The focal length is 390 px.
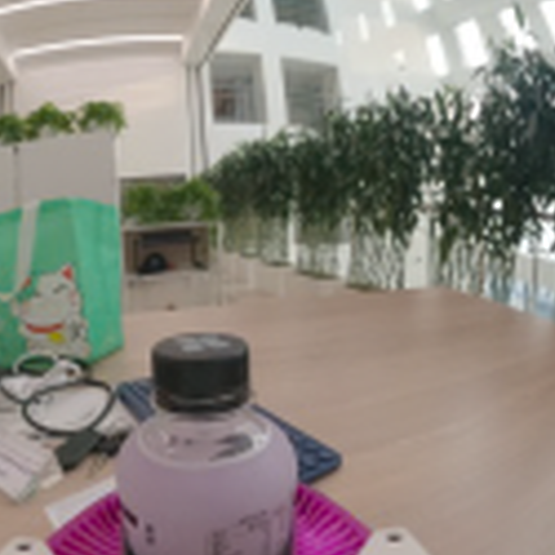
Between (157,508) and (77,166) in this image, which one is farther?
(77,166)

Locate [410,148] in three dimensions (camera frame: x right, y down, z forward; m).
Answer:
(0.977, -0.936, 2.563)

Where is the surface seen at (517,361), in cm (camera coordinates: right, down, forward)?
(43.1, 12.7, 57.3)

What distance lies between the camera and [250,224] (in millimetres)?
4822

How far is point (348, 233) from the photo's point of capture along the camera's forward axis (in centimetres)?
339.5

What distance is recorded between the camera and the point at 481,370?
0.540 metres

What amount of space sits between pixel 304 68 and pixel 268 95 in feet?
2.639

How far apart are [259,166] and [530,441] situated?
14.160ft

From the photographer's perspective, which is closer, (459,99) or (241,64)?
(459,99)

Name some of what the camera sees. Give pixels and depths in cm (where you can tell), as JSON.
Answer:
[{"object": "clear plastic bottle", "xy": [206, 512]}, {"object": "dark screw cap", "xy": [202, 370], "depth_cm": 9.2}, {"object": "pale worktop", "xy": [468, 392], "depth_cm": 46.3}, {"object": "green-and-white paper bag", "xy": [37, 268], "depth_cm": 49.9}]

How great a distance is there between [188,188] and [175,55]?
5.512 metres

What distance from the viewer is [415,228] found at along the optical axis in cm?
276.7

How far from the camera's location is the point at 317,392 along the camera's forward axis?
0.478m

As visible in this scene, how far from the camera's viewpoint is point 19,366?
0.488 metres

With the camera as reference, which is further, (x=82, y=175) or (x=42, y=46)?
(x=42, y=46)

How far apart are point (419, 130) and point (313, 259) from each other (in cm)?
181.8

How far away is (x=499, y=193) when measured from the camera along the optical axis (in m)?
1.999

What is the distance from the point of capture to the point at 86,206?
54.5 centimetres
